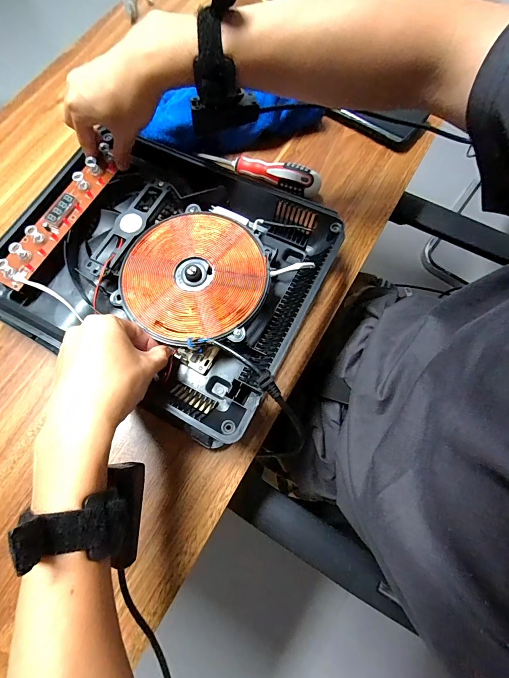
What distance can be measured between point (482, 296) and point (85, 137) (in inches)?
17.92

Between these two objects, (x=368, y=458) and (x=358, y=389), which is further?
(x=358, y=389)

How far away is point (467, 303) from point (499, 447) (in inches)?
7.09

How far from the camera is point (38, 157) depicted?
0.481 metres

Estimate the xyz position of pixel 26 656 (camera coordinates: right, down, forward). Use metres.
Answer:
(-0.110, 0.155, 0.152)

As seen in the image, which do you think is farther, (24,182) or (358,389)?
(24,182)

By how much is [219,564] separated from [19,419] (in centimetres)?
70.4

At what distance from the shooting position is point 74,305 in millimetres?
367

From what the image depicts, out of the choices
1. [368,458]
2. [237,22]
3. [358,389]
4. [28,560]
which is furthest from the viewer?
[358,389]

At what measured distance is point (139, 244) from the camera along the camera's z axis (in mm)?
368

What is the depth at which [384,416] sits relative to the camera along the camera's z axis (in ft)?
1.284

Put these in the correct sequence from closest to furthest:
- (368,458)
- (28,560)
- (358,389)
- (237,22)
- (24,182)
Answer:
1. (28,560)
2. (237,22)
3. (368,458)
4. (358,389)
5. (24,182)

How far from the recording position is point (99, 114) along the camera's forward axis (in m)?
0.329

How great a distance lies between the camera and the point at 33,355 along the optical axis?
0.376m

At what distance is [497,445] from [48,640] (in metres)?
0.294

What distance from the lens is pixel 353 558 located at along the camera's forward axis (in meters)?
0.386

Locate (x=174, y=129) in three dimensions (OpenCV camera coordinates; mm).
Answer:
(-106, -274, 440)

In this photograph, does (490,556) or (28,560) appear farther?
(490,556)

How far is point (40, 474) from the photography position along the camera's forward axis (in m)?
0.197

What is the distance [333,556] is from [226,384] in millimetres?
244

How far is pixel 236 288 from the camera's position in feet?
1.137

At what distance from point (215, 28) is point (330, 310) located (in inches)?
11.04

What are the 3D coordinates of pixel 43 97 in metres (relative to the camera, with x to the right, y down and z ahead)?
(-0.343, -0.390, 0.538)
